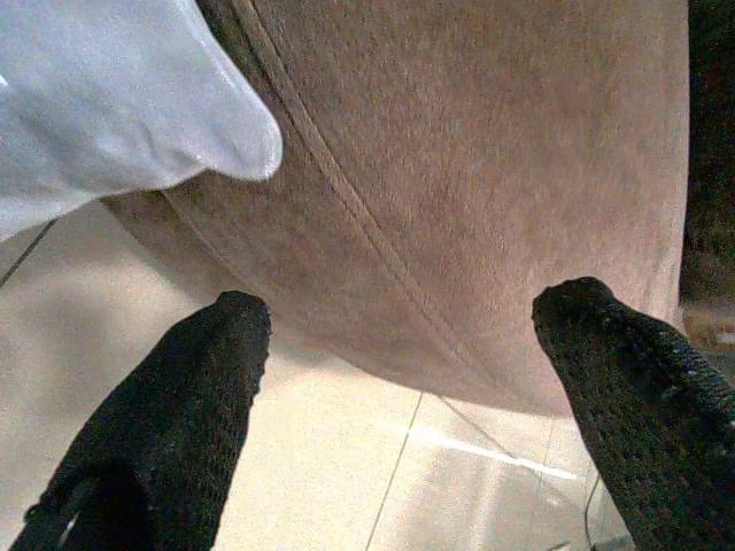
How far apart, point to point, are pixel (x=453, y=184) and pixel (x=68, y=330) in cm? roughly 37.9cm
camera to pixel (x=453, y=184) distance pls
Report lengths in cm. roughly 17.2cm
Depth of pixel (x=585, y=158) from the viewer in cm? roughly 19.7cm
